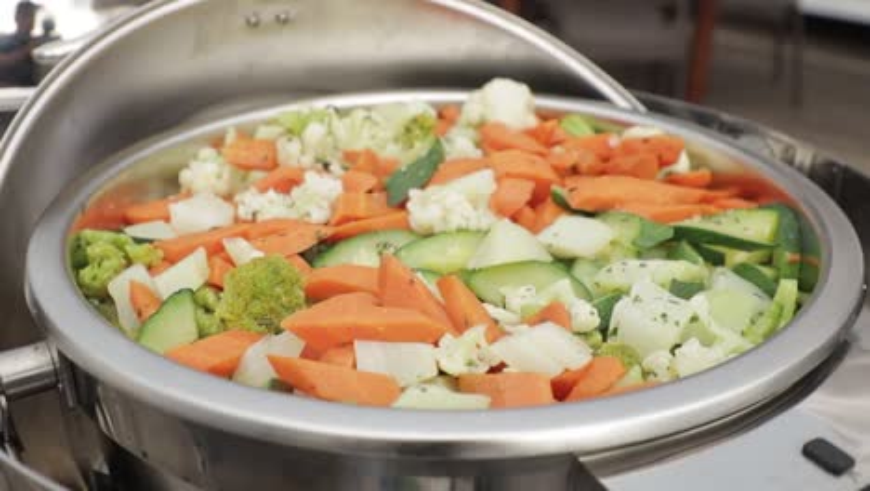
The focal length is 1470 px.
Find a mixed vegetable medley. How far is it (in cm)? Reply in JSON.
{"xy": [445, 259], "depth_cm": 69.3}
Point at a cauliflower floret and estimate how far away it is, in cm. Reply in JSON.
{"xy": [292, 203], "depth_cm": 73.6}
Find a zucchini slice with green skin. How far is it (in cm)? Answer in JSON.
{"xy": [519, 278], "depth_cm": 66.8}
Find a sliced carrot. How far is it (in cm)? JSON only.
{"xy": [359, 322], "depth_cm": 60.9}
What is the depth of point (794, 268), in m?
0.71
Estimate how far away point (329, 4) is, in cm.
84.1
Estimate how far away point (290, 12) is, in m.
0.84
